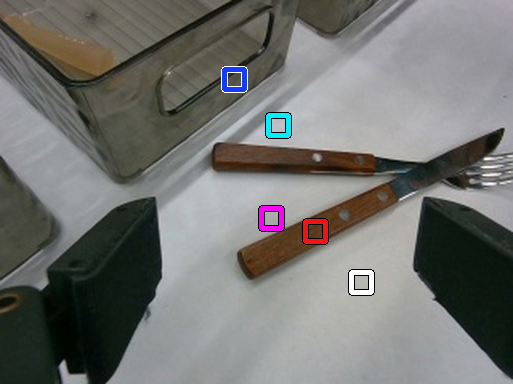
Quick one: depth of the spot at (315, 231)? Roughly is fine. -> Around 18 cm
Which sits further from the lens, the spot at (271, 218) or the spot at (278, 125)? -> The spot at (278, 125)
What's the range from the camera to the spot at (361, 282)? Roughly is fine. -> Around 18 cm
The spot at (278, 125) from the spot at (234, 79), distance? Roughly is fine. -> Around 4 cm
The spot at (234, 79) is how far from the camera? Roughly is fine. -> Around 21 cm
